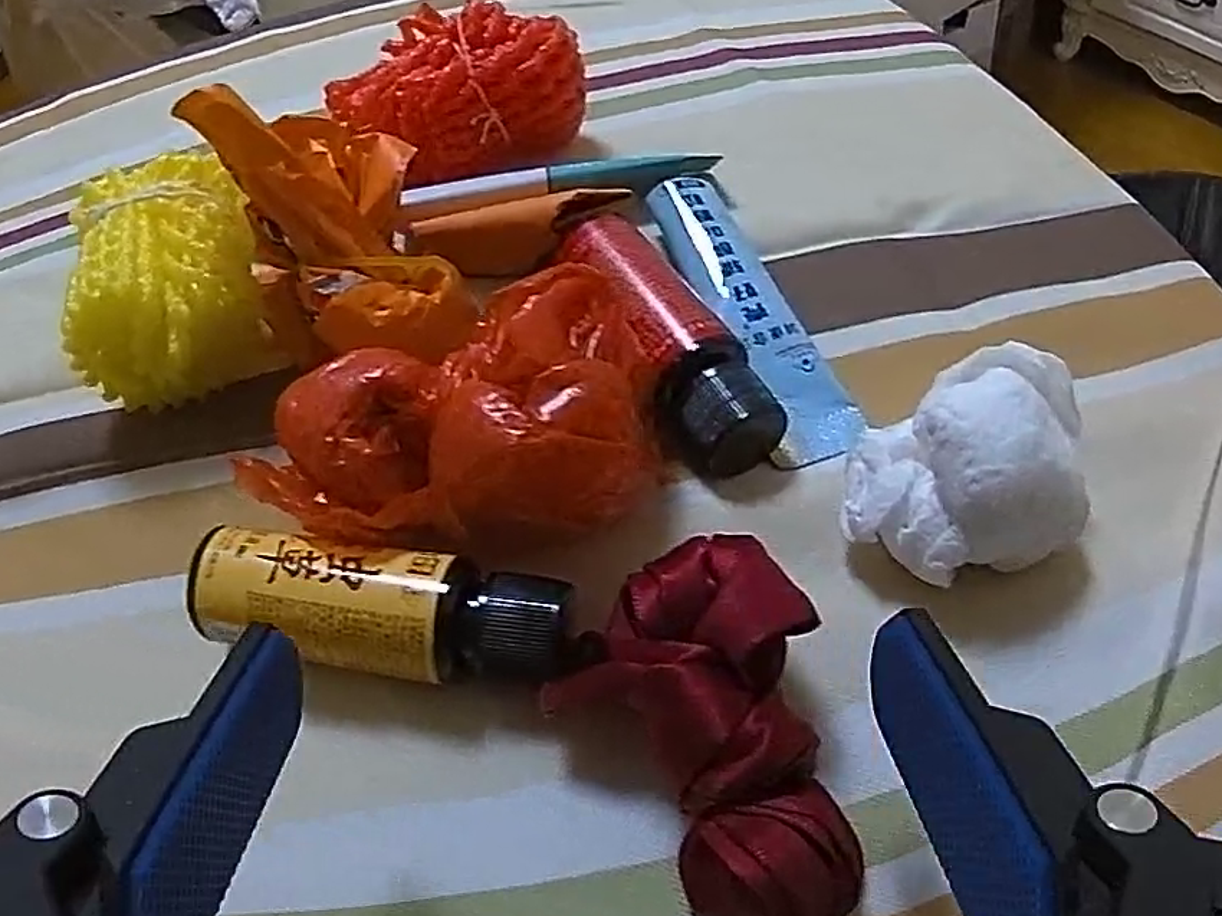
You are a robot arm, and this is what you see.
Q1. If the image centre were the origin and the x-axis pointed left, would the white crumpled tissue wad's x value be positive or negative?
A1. negative

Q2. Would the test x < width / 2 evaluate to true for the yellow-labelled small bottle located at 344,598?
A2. yes

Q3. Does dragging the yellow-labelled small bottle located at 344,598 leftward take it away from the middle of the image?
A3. yes

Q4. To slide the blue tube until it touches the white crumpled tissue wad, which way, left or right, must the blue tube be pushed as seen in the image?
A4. right

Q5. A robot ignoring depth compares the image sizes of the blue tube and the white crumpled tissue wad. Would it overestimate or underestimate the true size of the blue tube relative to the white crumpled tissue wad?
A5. underestimate

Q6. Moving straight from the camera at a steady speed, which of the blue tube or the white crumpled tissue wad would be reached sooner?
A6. the white crumpled tissue wad

